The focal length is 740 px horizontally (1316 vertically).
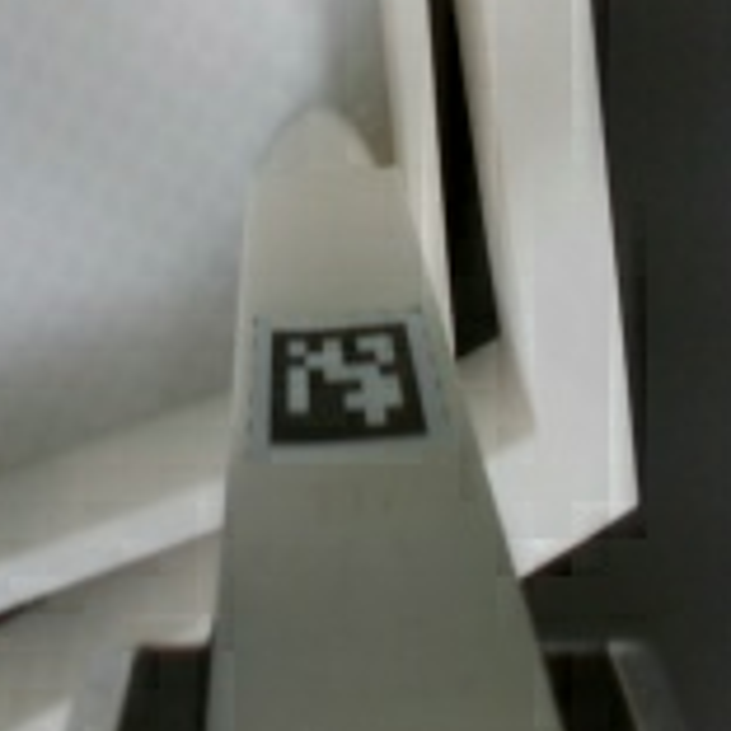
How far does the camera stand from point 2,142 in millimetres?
165

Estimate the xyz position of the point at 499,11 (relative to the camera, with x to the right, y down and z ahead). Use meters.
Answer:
(0.026, -0.039, 0.146)

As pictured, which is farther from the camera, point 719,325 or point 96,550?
point 719,325

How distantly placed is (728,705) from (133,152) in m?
0.193

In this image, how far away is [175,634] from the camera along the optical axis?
0.571ft

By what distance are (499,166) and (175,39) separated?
74 millimetres

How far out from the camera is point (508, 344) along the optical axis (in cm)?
18.1

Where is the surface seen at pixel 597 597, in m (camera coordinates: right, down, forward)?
(0.065, 0.037, 0.217)

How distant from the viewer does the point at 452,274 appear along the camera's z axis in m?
0.188

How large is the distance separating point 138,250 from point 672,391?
5.54 inches

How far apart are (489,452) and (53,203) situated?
106 millimetres

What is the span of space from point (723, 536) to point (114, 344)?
0.169 meters

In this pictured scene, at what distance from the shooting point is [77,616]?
186mm

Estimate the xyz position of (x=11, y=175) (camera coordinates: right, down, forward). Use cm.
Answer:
(-8.2, -2.5, 16.7)

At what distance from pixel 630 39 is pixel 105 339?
133 millimetres

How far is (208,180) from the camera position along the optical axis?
0.172 m

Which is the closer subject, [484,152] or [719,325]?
[484,152]

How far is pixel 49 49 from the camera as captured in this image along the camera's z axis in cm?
16.1

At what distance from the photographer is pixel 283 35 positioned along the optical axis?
16.7cm

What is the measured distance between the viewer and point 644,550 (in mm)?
215

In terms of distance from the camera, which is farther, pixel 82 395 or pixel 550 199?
pixel 82 395

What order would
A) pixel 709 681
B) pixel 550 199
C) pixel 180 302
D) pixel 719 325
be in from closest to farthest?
pixel 550 199, pixel 180 302, pixel 719 325, pixel 709 681

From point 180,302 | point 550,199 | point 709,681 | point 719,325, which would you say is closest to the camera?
point 550,199
